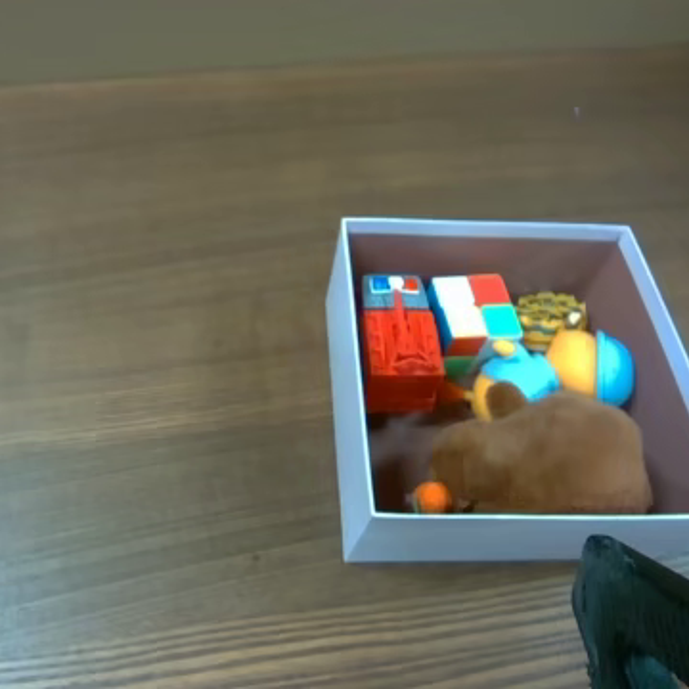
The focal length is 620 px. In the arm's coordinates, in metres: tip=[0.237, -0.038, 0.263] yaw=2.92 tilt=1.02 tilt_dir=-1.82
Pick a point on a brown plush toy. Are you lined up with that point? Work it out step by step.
Brown plush toy: at (550, 460)
Where the gripper would land if it went straight down: (254, 686)
Offset right in the picture ~ 0.148 m
Offset up in the picture ~ 0.099 m
Picture right, in the arm's axes = (cos(yaw), sin(yaw)) = (cos(2.92), sin(2.92)) = (-0.976, 0.220)
Picture up, in the arm's axes = (-sin(yaw), cos(yaw)) = (-0.220, -0.976)
Move = offset right * picture right + offset up * picture up = 0.148 * (-0.976, 0.220) + 0.099 * (-0.220, -0.976) = (-0.166, -0.064) m
New position = tip + move = (0.237, -0.038) + (-0.166, -0.064) = (0.071, -0.102) m
Length of the move = sqrt((-0.166)**2 + (-0.064)**2) = 0.178 m
Lined up (within 0.02 m)? 0.178 >= 0.02, so no
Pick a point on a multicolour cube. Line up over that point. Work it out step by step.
Multicolour cube: at (473, 307)
Where the gripper would land if it went straight down: (254, 686)
Offset right in the picture ~ 0.137 m
Offset up in the picture ~ 0.217 m
Picture right, in the arm's axes = (cos(yaw), sin(yaw)) = (cos(2.92), sin(2.92)) = (-0.976, 0.220)
Picture up, in the arm's axes = (-sin(yaw), cos(yaw)) = (-0.220, -0.976)
Move = offset right * picture right + offset up * picture up = 0.137 * (-0.976, 0.220) + 0.217 * (-0.220, -0.976) = (-0.181, -0.182) m
New position = tip + move = (0.237, -0.038) + (-0.181, -0.182) = (0.056, -0.220) m
Length of the move = sqrt((-0.181)**2 + (-0.182)**2) = 0.257 m
Already lined up (within 0.02 m)? 0.257 >= 0.02, so no
